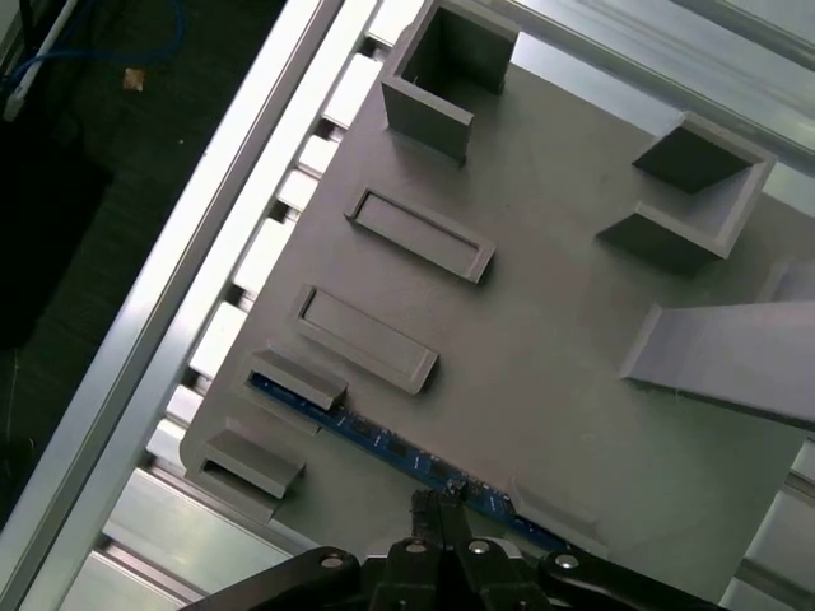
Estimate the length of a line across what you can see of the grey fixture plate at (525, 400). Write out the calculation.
Actual size ≈ 21.6 cm
Edges: (290, 239), (775, 488)
Apparent size = √((775 − 290)² + (488 − 239)²) = 545 px
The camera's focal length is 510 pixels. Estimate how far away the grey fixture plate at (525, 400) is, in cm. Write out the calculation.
Depth = focal length × actual size ÷ apparent size = 510 × 21.6 ÷ 545 = 20.2 cm
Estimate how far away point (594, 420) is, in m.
0.20
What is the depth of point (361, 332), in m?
0.19
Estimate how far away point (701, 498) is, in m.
0.20
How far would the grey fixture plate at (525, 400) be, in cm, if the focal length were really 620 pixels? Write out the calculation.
Depth = focal length × actual size ÷ apparent size = 620 × 21.6 ÷ 545 = 24.6 cm
